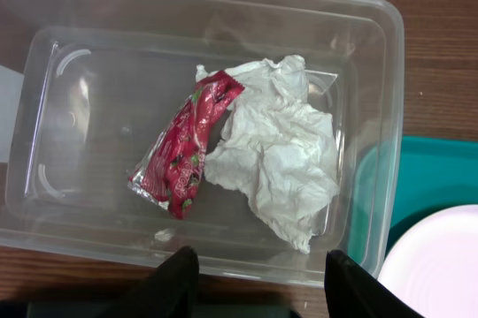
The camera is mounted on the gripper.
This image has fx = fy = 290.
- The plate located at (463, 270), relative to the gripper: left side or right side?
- For the plate located at (463, 270), it's right.
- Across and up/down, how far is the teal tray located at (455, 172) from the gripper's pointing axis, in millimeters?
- Move 187 millimeters to the right and 60 millimeters down.
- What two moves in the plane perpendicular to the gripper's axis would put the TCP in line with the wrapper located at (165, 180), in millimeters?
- The in-plane displacement from the gripper axis to the wrapper located at (165, 180) amounts to 84 millimeters to the left and 53 millimeters down.
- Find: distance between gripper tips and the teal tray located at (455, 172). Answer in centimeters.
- roughly 26.1 centimeters
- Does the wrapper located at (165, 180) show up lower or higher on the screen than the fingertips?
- The wrapper located at (165, 180) is higher in the photo.
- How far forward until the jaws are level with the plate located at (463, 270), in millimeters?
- Looks like 122 millimeters.
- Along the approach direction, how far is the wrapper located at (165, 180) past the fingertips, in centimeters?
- About 14.5 centimeters, forward only.
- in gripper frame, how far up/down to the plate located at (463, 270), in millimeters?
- The up/down move of the end effector in its own frame that lines it up with the plate located at (463, 270) is 137 millimeters down.
